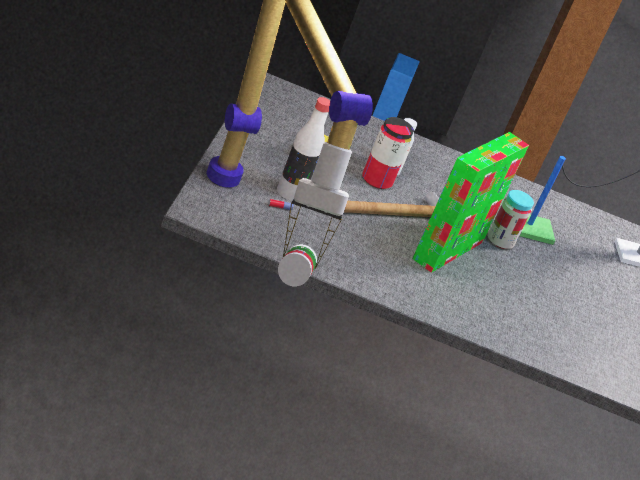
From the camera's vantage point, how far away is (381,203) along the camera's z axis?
3.150 m

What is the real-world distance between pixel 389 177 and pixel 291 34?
95.29 inches

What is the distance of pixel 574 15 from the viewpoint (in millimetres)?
4802

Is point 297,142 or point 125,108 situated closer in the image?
point 297,142

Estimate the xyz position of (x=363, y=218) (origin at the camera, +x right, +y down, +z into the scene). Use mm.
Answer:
(92, -45, 3129)

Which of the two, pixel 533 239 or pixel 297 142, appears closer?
pixel 297 142

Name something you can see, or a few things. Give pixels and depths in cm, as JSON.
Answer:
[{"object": "bottle", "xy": [304, 151], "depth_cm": 302.7}, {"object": "jar", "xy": [510, 219], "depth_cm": 316.1}]

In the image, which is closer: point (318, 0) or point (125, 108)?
point (125, 108)

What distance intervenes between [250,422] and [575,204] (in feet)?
3.250

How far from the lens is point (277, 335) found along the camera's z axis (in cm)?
407.8

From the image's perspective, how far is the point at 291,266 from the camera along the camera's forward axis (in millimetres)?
2578

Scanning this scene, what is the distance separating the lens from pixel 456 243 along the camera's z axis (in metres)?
3.062

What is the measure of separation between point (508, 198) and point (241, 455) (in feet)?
3.255

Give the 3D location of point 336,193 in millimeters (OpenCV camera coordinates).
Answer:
(29, -82, 2621)

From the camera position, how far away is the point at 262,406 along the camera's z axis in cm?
382.4

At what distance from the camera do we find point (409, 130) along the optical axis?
3183mm

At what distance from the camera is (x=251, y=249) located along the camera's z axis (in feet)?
9.548

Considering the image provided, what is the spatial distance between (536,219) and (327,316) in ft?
3.417
